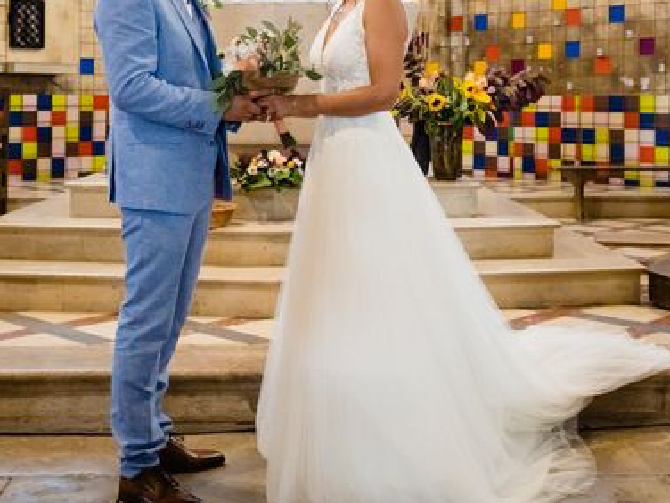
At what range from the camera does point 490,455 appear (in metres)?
2.91

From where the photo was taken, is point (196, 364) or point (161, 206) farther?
point (196, 364)

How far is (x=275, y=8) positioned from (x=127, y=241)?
13.7 feet

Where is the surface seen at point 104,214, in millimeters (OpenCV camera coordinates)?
(-1137, -179, 5842)

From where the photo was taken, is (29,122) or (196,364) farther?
(29,122)

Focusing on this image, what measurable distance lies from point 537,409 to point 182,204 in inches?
43.7

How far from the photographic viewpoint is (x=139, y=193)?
8.78 feet

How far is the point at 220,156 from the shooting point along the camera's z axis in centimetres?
289

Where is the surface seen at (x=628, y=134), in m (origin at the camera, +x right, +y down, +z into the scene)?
(2.29, -0.92, 9.41)

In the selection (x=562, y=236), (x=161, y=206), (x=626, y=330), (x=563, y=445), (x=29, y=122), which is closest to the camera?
(x=161, y=206)

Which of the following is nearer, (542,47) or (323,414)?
(323,414)

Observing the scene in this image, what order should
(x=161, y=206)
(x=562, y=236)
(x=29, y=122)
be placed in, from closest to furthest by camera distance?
(x=161, y=206), (x=562, y=236), (x=29, y=122)

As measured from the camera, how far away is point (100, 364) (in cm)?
357

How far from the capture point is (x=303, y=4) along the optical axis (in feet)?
21.9

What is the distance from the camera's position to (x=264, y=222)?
567 centimetres

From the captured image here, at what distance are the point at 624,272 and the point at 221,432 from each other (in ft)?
7.58

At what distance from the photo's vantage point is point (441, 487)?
270cm

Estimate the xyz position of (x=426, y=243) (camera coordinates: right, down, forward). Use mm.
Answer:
(226, -20, 2960)

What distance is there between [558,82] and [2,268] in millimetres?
6004

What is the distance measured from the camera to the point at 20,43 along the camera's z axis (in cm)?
944

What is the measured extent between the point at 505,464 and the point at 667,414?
89 cm

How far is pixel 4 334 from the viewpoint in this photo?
4351 mm

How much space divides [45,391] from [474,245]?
96.9 inches
